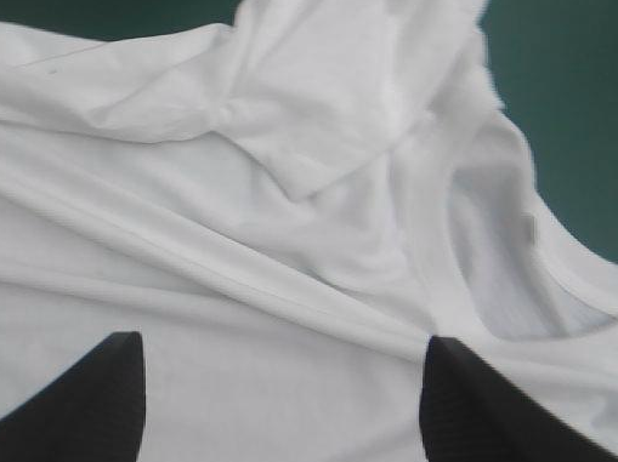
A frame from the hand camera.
Prompt: In the direction the gripper is pointing, how far off is the collar @ [521, 249] in metres?
Response: Around 0.202 meters.

Prompt: teleop check: sideways distance from claw to the collar @ [521, 249] in metres?
Response: Right by 0.133 meters.

Prompt: Give the lateral move that would center the gripper on the T-shirt @ [193, 260]. I need it in metres.
Response: Left by 0.048 meters.

Prompt: How far forward along the gripper's axis does the T-shirt @ [193, 260] sit relative to the gripper's fingertips in metres?
Response: Around 0.201 meters.

